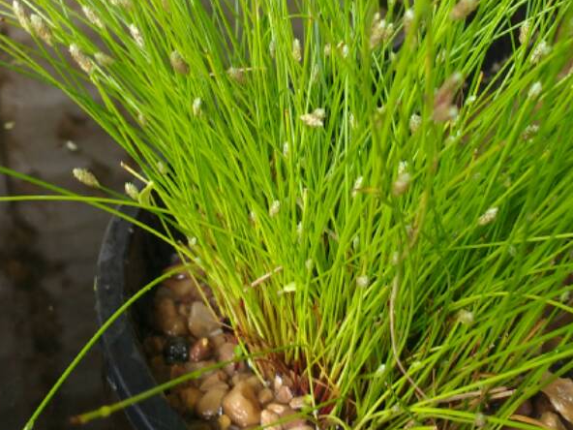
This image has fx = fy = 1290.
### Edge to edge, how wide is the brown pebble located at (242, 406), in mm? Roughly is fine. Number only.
12

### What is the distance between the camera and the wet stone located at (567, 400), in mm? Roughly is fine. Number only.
435

